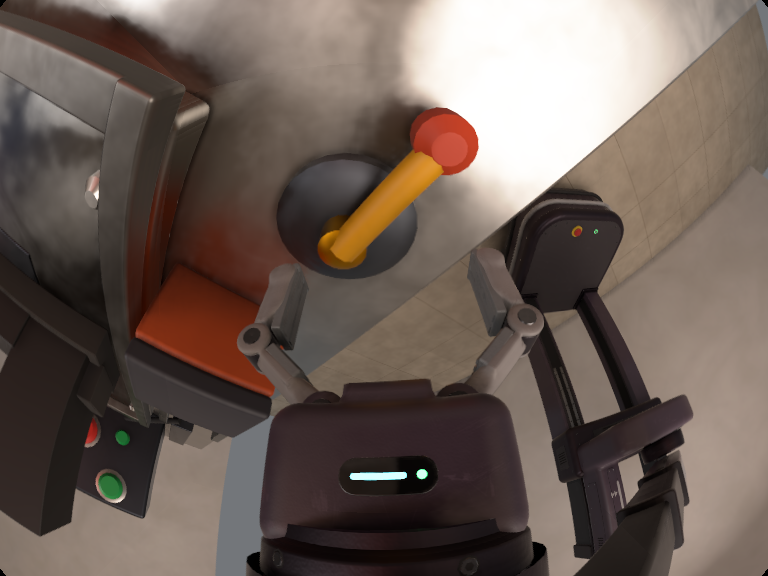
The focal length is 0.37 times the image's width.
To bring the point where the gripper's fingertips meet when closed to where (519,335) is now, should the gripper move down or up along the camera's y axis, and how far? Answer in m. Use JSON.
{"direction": "down", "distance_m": 0.023}

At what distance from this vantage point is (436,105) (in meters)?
0.13

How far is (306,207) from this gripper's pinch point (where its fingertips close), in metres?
0.07

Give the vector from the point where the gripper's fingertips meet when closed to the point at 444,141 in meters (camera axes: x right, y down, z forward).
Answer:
(0.025, -0.053, -0.012)

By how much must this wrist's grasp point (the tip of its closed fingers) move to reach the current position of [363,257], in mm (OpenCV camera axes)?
(-12, -9, 42)

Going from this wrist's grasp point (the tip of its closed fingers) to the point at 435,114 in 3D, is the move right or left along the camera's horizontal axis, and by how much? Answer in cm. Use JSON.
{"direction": "right", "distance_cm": 2.1}

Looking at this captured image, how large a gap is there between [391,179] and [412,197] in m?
0.01

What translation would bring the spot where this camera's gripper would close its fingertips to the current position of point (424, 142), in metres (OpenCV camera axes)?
(0.016, -0.053, -0.009)

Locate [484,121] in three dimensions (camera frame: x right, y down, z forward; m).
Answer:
(0.057, -0.095, 0.137)

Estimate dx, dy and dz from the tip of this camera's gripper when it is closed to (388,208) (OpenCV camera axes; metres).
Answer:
(0.001, -0.029, 0.012)

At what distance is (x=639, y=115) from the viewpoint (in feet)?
2.37

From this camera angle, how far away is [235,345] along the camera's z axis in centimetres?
20.3

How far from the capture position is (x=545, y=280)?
1.05 metres

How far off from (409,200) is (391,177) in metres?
0.01

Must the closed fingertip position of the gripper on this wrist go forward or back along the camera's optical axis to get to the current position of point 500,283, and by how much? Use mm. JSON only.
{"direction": "back", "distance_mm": 24}

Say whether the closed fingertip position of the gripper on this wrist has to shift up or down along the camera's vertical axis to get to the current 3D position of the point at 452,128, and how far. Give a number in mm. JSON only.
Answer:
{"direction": "up", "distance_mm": 58}

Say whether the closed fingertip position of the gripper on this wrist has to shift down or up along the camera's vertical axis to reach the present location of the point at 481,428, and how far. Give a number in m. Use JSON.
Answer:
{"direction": "down", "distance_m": 0.037}

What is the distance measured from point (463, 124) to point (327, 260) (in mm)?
101

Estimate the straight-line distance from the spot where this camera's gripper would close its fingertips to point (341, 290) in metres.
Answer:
0.12

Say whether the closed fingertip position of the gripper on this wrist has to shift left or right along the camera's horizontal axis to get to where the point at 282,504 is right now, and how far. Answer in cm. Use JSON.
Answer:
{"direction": "left", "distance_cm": 2.1}
